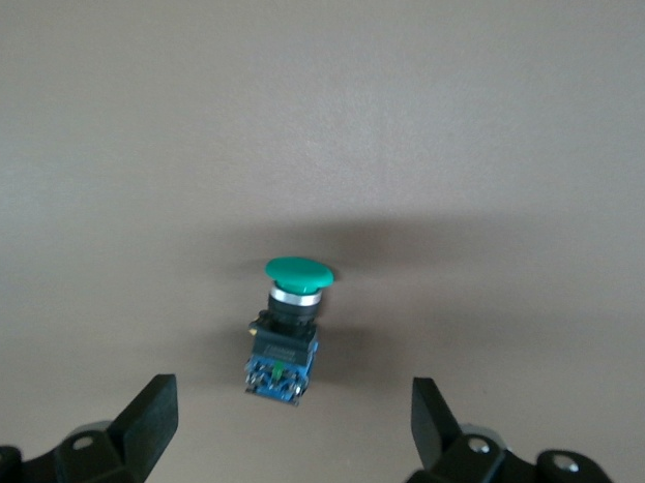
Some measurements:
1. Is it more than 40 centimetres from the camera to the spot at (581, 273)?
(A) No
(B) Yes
A
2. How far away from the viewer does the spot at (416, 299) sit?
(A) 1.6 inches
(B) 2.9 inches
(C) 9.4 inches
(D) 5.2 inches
C
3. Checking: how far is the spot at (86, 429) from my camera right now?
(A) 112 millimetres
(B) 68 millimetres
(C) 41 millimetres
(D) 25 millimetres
A
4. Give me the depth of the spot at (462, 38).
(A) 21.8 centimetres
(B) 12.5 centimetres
A
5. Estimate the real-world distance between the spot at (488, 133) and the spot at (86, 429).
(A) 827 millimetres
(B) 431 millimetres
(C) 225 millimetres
C
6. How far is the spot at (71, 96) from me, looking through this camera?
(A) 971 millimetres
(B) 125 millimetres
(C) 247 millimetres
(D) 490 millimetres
C
